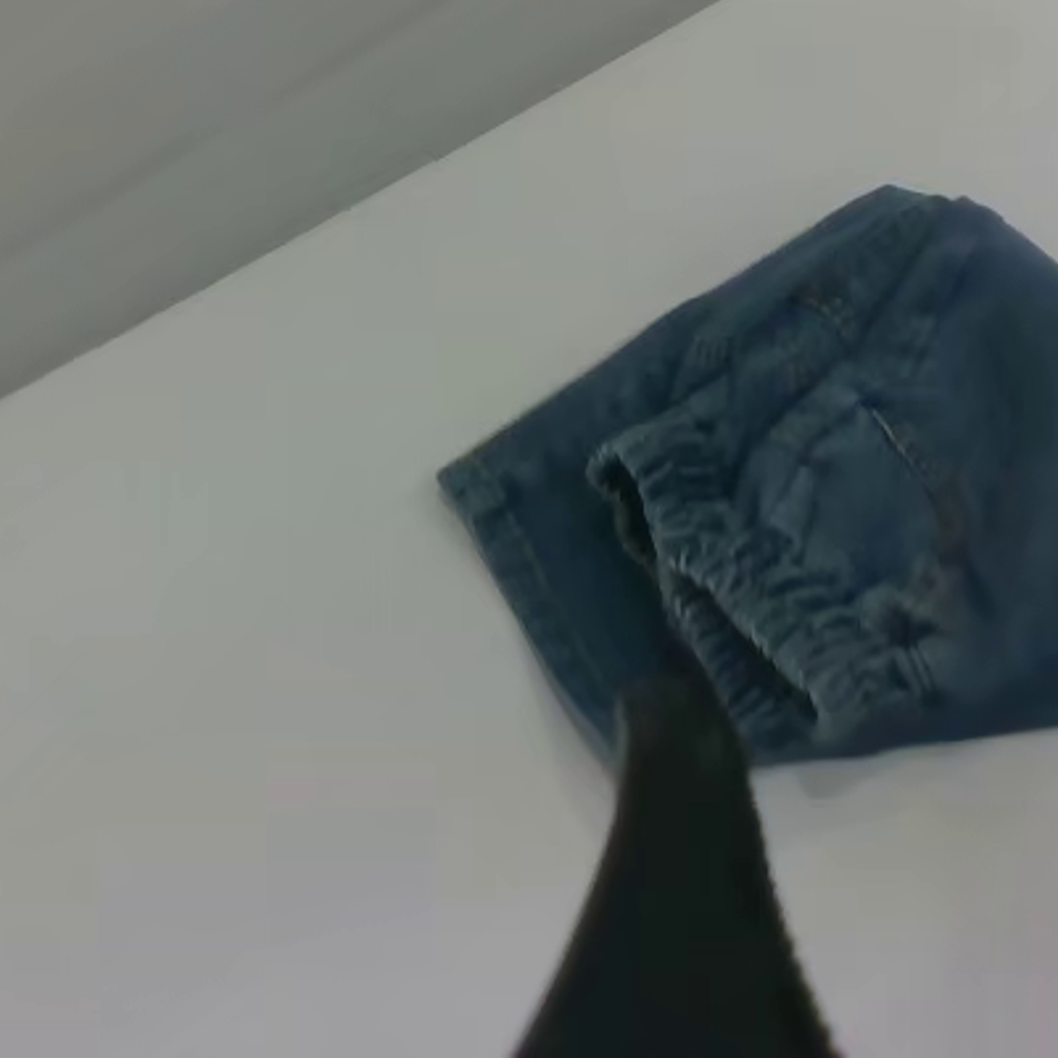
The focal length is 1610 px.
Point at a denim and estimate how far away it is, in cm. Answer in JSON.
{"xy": [890, 478], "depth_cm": 61.4}
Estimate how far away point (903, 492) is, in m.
0.609
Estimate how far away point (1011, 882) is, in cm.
57.8
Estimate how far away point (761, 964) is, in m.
0.088
